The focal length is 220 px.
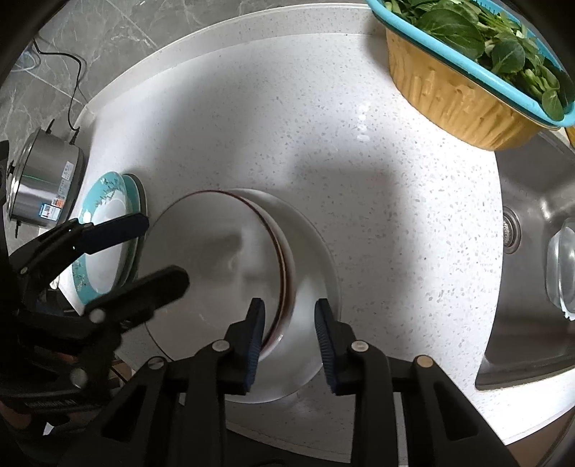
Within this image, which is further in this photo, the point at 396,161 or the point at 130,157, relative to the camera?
the point at 130,157

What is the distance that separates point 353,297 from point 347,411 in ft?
0.366

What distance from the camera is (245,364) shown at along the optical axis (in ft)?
0.228

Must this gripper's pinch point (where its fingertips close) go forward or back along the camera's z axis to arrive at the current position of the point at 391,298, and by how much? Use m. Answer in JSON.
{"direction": "forward", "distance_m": 0.033}

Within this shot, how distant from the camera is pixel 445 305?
14.8 centimetres

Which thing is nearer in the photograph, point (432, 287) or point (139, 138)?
point (432, 287)

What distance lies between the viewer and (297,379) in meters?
0.122

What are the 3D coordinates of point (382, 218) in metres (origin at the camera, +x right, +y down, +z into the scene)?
(0.080, -0.025, 0.172)

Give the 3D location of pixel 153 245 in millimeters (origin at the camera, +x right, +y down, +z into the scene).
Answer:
(-95, -2, 137)

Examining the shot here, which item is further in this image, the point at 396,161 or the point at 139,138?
the point at 139,138

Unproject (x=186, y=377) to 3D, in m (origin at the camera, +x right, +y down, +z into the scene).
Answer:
(-0.036, 0.046, 0.063)

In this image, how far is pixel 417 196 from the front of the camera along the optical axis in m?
0.165

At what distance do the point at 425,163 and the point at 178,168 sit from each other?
0.277 m

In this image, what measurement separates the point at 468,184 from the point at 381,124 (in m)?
0.105

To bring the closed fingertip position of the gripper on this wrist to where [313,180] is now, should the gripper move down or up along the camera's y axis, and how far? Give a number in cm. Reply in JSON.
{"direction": "up", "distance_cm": 9.7}

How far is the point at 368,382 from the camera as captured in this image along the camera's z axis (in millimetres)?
57

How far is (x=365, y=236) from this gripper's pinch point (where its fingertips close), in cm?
9.0

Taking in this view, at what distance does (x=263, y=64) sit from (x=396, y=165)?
0.239m

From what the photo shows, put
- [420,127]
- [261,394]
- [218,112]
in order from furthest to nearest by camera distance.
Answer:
[218,112] > [420,127] > [261,394]

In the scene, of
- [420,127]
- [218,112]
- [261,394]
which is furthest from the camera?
[218,112]

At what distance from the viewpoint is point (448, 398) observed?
1.78 inches

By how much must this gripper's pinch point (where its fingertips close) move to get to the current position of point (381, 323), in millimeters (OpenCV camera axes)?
(76, 25, 33)

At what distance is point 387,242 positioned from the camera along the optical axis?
0.553ft

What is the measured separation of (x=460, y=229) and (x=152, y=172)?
0.371 meters

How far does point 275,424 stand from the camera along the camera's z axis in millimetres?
172

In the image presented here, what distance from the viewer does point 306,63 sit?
21.6 cm

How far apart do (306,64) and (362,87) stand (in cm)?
8.8
